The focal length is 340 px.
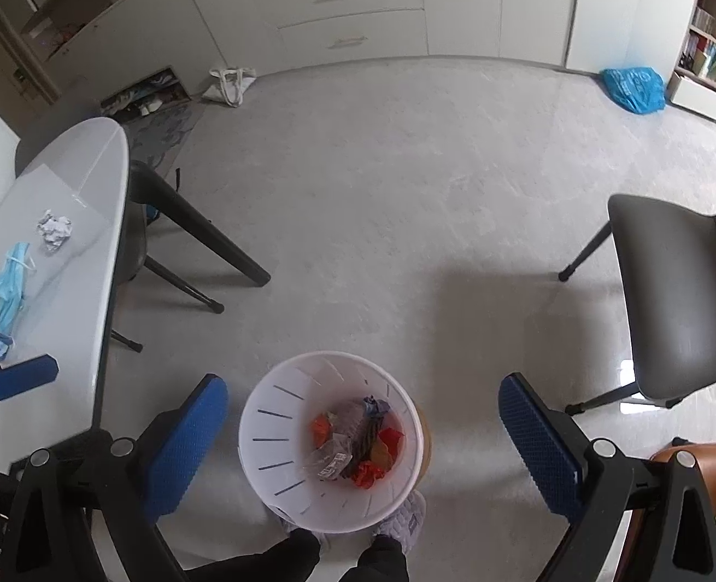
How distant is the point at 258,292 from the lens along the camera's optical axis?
113.4 cm

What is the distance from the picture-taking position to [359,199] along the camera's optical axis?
1.208m

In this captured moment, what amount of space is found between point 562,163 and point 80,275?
151.1cm

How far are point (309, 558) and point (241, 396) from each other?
0.551 meters

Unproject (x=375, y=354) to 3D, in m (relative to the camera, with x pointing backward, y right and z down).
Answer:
(-0.975, 0.052, 0.186)

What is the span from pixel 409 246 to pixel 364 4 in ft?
4.263

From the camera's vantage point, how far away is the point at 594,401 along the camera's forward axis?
0.661 metres

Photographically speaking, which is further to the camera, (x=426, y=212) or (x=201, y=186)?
(x=201, y=186)

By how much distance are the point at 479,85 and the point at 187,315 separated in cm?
168.5

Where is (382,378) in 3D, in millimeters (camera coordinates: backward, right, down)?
(-431, 32, 114)

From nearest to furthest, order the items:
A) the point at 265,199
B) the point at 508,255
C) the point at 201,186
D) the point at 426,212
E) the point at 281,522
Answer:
the point at 281,522 → the point at 508,255 → the point at 426,212 → the point at 265,199 → the point at 201,186

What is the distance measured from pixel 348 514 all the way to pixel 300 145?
1407 millimetres

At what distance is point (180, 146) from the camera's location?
1.641 meters

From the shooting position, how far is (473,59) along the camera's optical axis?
147.8cm

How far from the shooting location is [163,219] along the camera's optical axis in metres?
1.404

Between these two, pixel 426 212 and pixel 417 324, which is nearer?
pixel 417 324

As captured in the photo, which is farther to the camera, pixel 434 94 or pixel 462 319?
pixel 434 94

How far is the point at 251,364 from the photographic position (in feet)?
3.392

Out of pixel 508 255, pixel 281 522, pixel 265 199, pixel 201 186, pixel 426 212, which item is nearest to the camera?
pixel 281 522

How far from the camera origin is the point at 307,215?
1.225 metres

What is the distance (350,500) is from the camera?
46.1cm

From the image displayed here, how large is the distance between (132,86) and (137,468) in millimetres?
2791

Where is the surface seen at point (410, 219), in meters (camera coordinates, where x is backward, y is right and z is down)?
(-1.136, 0.180, -0.246)
